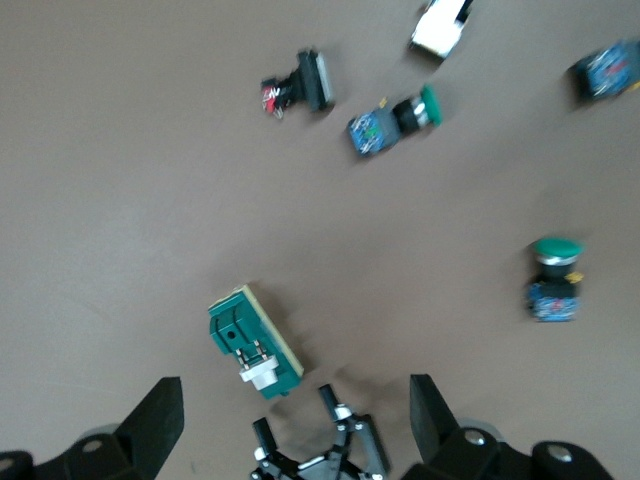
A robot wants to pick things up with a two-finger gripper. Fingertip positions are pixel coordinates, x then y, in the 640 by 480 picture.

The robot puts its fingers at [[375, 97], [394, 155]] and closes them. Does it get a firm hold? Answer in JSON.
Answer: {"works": true}

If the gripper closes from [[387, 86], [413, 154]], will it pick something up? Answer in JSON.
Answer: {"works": true}

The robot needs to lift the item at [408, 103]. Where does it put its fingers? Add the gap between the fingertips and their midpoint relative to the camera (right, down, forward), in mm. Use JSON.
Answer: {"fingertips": [[381, 94], [402, 151]], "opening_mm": 55, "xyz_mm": [64, -109, 355]}

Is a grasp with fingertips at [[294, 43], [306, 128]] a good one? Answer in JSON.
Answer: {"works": true}

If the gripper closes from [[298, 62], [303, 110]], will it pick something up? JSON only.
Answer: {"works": false, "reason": "finger_hits_object"}

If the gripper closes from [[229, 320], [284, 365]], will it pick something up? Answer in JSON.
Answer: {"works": false, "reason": "too_narrow"}

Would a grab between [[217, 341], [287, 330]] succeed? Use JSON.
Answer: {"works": true}

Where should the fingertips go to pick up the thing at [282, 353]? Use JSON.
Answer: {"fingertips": [[226, 358], [293, 335]]}

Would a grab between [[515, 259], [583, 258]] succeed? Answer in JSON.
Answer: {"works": true}

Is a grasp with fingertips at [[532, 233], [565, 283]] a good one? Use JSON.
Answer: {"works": false, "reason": "finger_hits_object"}

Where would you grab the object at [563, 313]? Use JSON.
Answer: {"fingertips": [[519, 278], [589, 276]]}

